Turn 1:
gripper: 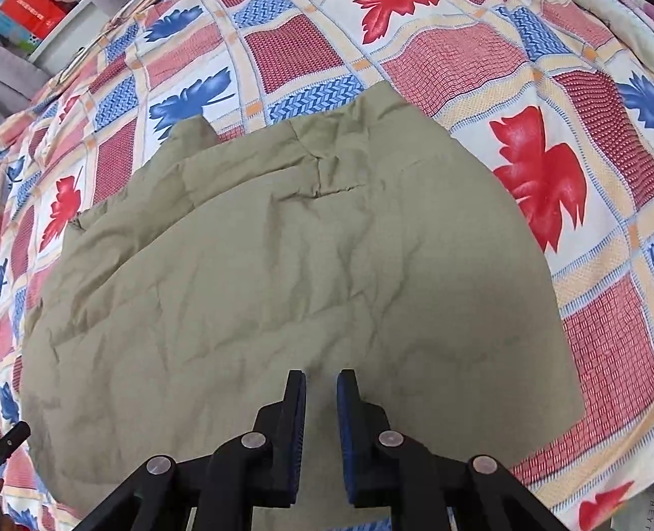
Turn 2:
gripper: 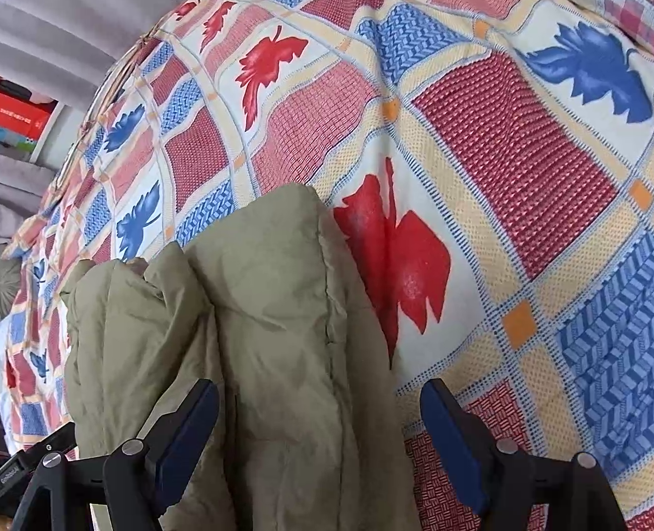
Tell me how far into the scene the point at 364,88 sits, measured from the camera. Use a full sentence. In this image, the depth of the point at 364,88 is roughly 21.6 cm.
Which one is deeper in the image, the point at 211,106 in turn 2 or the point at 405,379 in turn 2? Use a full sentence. Of the pair the point at 405,379 in turn 2 and the point at 211,106 in turn 2, the one farther out is the point at 211,106 in turn 2.
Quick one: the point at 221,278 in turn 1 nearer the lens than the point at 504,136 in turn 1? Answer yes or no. Yes.
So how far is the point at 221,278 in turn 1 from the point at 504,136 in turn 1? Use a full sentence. The direct distance between the point at 221,278 in turn 1 and the point at 504,136 in turn 1 works out to 23.2 cm.
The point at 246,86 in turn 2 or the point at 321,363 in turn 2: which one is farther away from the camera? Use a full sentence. Of the point at 246,86 in turn 2 and the point at 321,363 in turn 2, the more remote from the camera is the point at 246,86 in turn 2.
